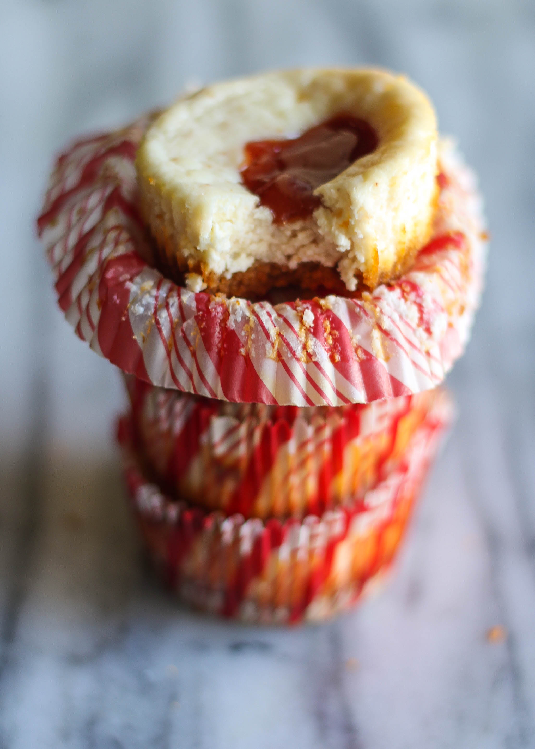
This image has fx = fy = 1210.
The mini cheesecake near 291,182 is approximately 2.6 inches in width.
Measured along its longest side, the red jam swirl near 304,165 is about 1.2 inches.
